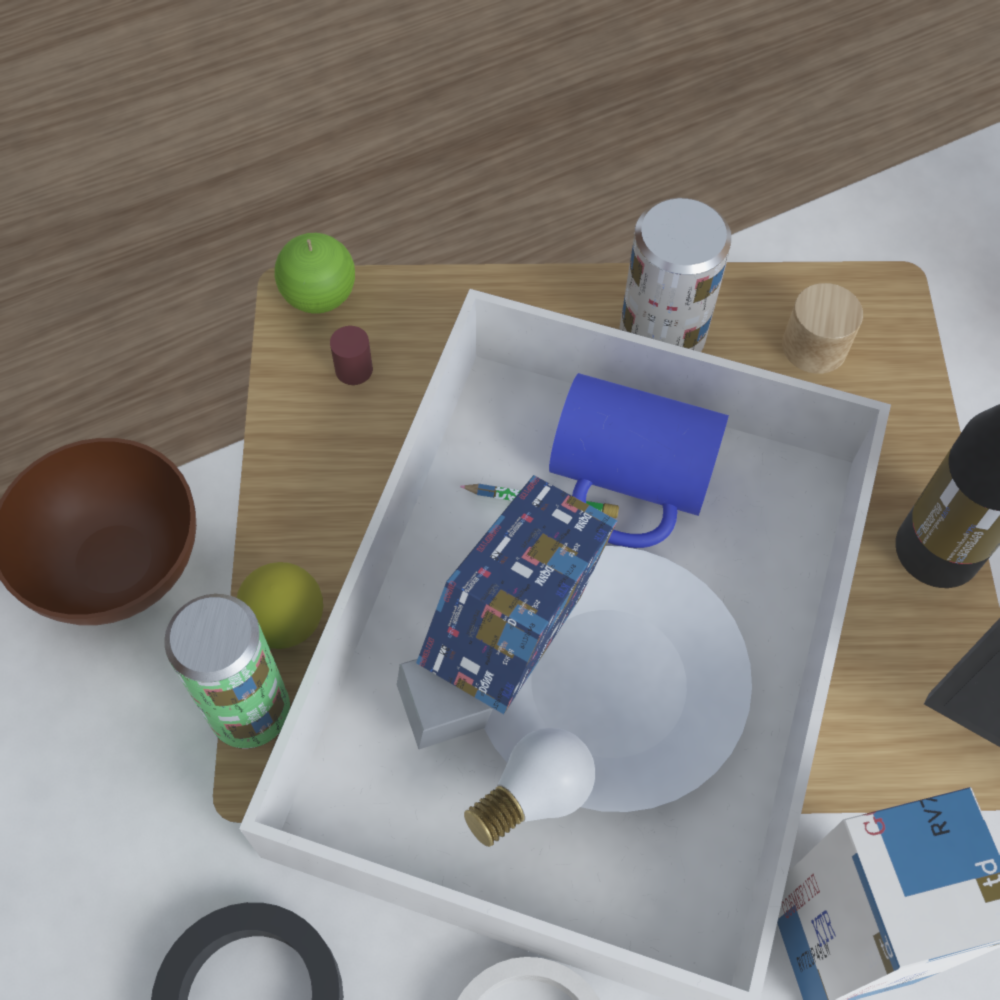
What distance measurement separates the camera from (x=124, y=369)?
5.672 feet

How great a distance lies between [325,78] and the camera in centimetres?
198.9

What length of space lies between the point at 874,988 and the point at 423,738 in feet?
0.939

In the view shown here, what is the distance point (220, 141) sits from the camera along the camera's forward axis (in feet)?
6.314

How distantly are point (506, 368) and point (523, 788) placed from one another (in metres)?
0.343

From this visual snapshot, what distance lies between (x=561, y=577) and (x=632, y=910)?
8.34 inches

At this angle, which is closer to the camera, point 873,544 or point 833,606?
point 833,606

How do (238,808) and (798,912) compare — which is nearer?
(798,912)

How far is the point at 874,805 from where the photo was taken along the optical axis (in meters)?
0.797

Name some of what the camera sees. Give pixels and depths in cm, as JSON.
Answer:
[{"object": "can", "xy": [228, 669], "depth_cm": 69.5}, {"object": "bowl", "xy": [96, 531], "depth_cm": 87.8}]

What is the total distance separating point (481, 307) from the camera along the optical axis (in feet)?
2.934

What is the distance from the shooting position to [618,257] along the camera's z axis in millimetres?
1828

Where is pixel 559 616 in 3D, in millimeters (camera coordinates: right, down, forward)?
(35, 69, 744)

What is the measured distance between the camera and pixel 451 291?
982mm

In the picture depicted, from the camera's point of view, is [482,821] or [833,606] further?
[833,606]

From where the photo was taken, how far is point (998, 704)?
686 millimetres

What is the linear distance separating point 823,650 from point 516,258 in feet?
3.783

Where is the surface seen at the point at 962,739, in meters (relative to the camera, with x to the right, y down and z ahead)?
(0.300, 0.156, 0.818)
